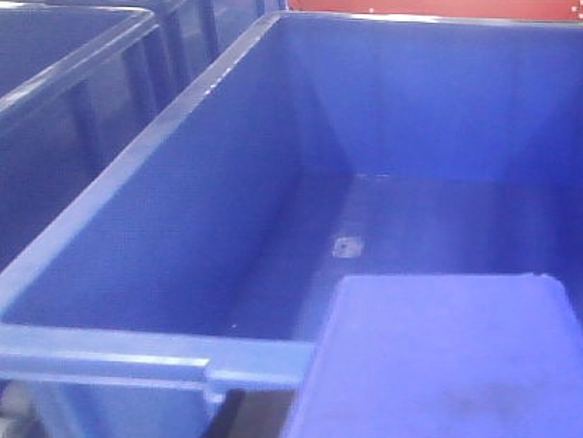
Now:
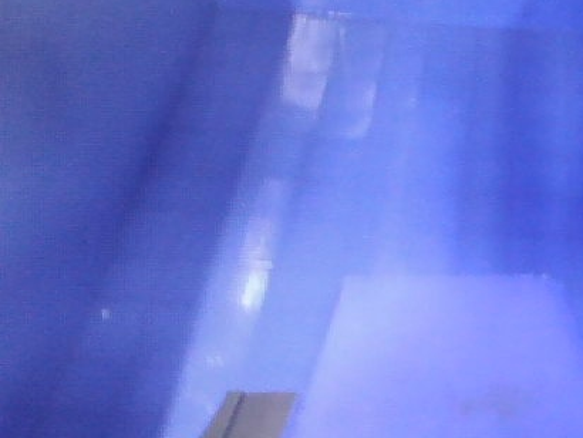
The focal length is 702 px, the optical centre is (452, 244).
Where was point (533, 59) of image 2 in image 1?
[513, 199]
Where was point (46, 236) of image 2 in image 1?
[211, 268]
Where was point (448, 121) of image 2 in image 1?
[456, 233]
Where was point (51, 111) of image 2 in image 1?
[223, 198]
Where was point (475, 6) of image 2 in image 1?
[473, 167]
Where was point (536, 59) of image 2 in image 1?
[515, 199]
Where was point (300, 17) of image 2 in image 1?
[357, 178]
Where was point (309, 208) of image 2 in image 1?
[363, 278]
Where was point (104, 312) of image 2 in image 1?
[232, 331]
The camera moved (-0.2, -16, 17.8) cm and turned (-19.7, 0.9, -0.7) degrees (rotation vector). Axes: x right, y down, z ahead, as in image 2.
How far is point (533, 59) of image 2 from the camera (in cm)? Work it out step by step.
Match in image 1: (513, 199)
Lens distortion: small
Corrected for the turn = (513, 199) rotated by (19.7, -0.9, 0.7) degrees = (509, -58)
Shift in y = -58 - 59 = -117 px
Pixels from centre = -58 - 244 = -302 px
Depth = (focal length * move down - pixels from centre * move ahead) / shift = (702 * (-16) - (-302) * 17.8) / (-117) = (-11232 - (-5375.6)) / (-117) = -5856.4 / (-117) = 50.1 cm
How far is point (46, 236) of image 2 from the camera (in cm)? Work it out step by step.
Match in image 1: (211, 268)
Lens distortion: small
Corrected for the turn = (211, 268) rotated by (19.7, -0.9, 0.7) degrees = (187, 16)
Shift in y = 16 - 236 = -220 px
Pixels from centre = 16 - 244 = -228 px
Depth = (focal length * move down - pixels from centre * move ahead) / shift = (702 * (-16) - (-228) * 17.8) / (-220) = (-11232 - (-4058.4)) / (-220) = -7173.6 / (-220) = 32.6 cm
